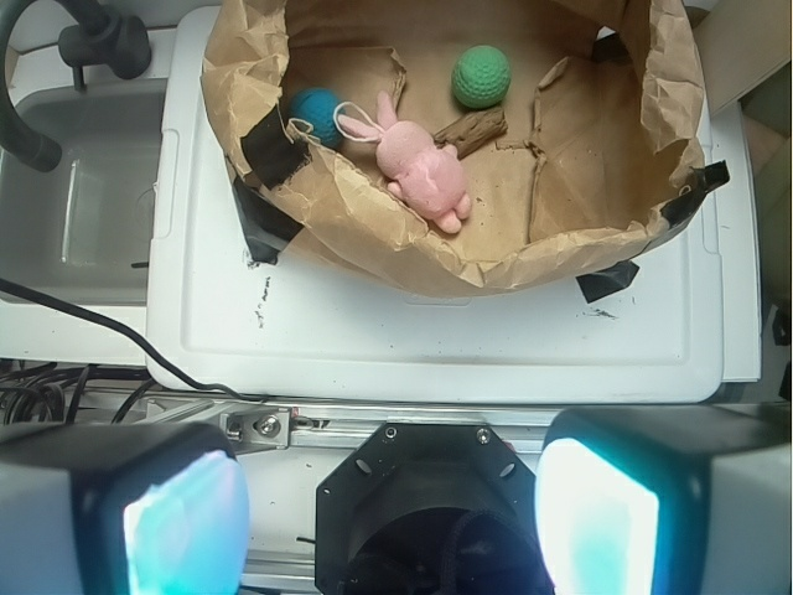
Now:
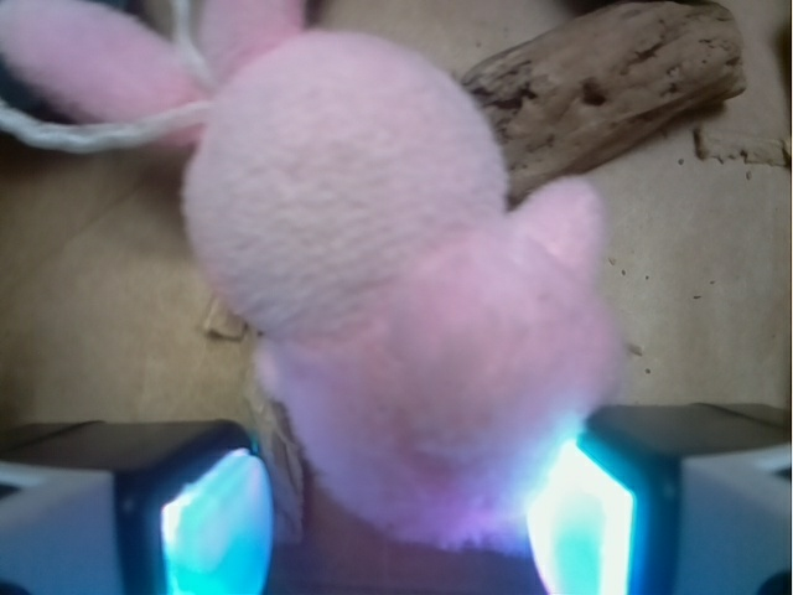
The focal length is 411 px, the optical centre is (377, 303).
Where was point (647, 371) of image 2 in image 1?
[483, 205]
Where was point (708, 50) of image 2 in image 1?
[488, 123]
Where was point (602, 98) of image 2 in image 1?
[463, 139]
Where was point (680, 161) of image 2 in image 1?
[492, 151]
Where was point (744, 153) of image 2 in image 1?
[511, 146]
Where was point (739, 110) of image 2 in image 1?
[510, 134]
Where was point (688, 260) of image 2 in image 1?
[494, 177]
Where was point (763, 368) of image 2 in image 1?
[519, 203]
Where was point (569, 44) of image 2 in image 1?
[454, 127]
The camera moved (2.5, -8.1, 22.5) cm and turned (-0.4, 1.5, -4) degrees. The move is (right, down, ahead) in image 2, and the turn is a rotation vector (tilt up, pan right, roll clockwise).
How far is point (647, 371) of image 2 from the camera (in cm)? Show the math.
Same point in image 1: (483, 205)
Lens distortion: too large to triangulate
Estimated depth ≈ 7.4 cm
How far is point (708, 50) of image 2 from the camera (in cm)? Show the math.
Same point in image 1: (488, 123)
Lens distortion: too large to triangulate
Estimated depth ≈ 6.2 cm
